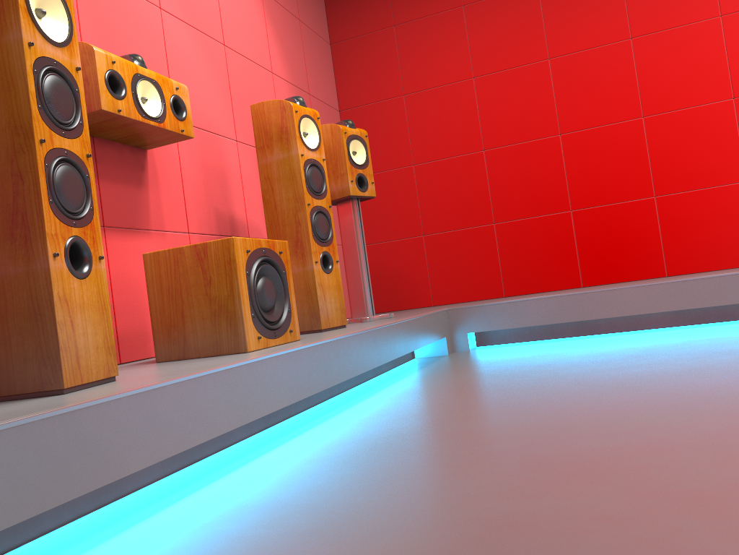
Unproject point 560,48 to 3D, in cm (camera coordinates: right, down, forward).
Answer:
(123, -148, 414)

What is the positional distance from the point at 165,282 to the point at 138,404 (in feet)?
2.88

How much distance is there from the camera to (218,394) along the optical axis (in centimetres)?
149

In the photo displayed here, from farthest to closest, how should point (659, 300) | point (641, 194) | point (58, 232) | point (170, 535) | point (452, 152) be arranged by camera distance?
point (452, 152), point (641, 194), point (659, 300), point (58, 232), point (170, 535)

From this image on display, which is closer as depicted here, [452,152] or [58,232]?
[58,232]

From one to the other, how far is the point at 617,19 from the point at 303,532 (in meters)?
3.96

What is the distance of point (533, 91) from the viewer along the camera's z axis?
4.20 m

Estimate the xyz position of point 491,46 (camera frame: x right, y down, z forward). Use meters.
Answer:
(0.82, -1.55, 4.29)

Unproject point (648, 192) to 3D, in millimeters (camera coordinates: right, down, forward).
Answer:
(1730, -526, 3970)

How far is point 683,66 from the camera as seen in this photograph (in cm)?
389

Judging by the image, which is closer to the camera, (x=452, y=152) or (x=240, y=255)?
(x=240, y=255)

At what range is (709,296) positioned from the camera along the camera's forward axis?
3.15m

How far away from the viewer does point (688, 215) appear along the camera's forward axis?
12.8 ft

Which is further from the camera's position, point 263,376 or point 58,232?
point 263,376

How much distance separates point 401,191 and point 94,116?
267cm

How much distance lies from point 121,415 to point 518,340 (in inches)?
111

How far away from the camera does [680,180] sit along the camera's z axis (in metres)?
3.91

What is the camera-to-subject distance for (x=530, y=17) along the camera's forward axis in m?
4.20

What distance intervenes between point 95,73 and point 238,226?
120cm

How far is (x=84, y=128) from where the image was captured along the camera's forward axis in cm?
156

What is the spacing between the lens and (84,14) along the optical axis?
237cm

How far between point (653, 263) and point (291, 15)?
277cm

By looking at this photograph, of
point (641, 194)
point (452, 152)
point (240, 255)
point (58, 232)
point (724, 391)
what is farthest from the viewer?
point (452, 152)
